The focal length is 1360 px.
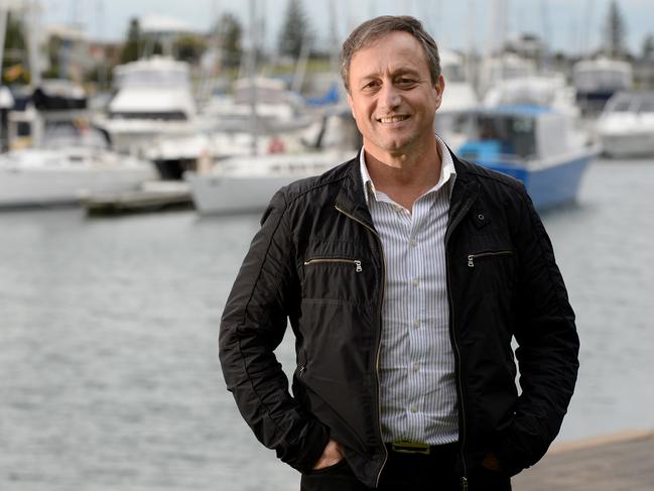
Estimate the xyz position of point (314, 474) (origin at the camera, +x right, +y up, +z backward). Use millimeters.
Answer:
(-27, -507, -3010)

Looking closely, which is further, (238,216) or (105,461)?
(238,216)

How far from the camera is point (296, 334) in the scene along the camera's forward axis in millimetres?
3064

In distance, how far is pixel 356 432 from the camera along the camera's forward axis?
292 cm

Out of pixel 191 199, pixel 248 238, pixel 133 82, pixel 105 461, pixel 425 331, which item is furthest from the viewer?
pixel 133 82

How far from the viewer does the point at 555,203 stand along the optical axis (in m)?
32.0

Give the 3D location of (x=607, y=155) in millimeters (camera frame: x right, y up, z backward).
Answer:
(10979, 3515, -53188)

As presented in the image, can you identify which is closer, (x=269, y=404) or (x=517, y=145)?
(x=269, y=404)

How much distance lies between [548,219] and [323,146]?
313 inches

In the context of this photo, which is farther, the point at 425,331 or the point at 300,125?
the point at 300,125

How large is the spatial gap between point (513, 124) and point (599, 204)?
5096 mm

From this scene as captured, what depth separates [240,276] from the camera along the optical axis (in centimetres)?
307

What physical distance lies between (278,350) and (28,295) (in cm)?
783

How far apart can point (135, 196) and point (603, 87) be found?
50102mm

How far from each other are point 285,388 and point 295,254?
1.00ft

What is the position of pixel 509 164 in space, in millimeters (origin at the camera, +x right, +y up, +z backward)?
(3862, 1707, -28734)

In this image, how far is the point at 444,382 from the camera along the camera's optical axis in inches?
114

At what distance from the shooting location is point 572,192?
33094 mm

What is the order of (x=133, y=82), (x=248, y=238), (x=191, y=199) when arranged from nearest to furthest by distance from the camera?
(x=248, y=238) < (x=191, y=199) < (x=133, y=82)

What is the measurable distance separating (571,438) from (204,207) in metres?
22.8

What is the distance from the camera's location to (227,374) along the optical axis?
3.11 metres

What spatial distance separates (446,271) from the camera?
2895 mm

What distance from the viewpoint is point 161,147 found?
37.6m
